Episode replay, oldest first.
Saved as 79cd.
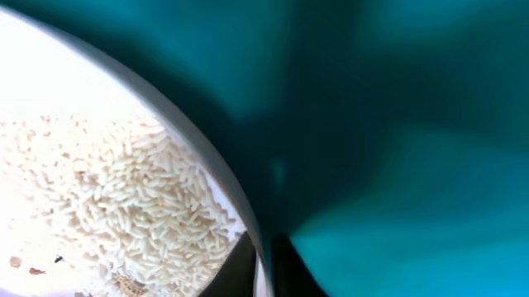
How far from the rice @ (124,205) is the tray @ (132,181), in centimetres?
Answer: 1.0 centimetres
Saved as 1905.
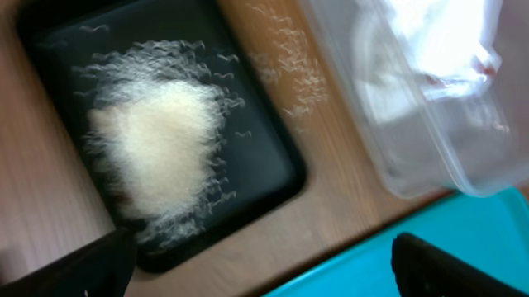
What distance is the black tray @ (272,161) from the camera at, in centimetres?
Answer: 29.1 centimetres
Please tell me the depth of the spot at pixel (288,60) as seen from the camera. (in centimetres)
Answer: 30.8 centimetres
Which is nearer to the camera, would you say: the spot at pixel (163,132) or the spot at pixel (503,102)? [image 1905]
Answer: The spot at pixel (163,132)
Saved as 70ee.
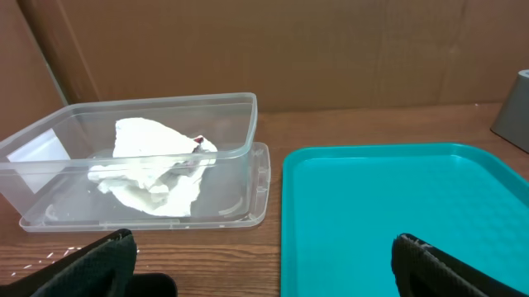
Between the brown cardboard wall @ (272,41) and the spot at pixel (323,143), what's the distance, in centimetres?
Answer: 23.2 centimetres
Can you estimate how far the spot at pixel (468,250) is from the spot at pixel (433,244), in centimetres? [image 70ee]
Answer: 3.0 centimetres
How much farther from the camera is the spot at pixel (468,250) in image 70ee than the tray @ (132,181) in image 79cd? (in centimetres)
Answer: 18.8 centimetres
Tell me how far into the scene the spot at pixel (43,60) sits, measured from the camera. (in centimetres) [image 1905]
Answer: 26.2 centimetres
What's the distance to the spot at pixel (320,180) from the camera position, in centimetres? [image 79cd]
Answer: 8.6 centimetres
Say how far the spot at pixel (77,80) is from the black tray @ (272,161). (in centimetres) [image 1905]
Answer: 21.4 centimetres
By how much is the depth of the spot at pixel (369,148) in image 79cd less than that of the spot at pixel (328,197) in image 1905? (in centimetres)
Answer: 22.2 centimetres
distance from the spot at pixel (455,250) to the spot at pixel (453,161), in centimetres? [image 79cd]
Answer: 3.6 centimetres
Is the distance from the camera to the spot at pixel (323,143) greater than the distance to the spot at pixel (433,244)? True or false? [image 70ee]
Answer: True
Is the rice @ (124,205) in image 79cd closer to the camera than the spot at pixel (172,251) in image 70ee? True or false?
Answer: True
